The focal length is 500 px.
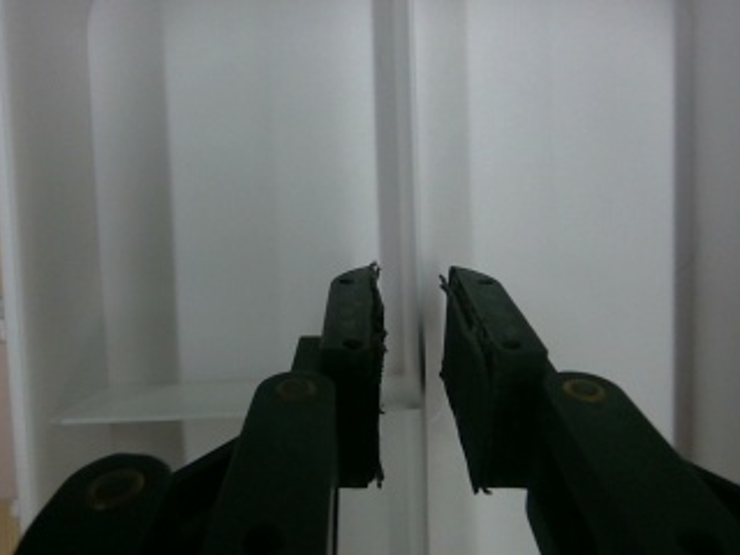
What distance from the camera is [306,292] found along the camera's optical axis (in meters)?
0.203

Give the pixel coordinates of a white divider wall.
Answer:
(401, 174)

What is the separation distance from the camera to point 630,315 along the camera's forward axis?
0.643ft

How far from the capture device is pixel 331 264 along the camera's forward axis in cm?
20.3

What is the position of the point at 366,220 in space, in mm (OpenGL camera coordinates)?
(-1, 23, -202)

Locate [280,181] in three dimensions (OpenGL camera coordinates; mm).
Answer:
(-35, 38, -199)

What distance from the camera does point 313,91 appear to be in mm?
197

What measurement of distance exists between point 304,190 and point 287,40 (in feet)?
0.192

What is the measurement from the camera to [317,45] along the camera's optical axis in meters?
0.196

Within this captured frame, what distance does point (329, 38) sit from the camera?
19.5 cm

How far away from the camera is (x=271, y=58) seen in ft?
0.643

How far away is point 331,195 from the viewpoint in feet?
0.658
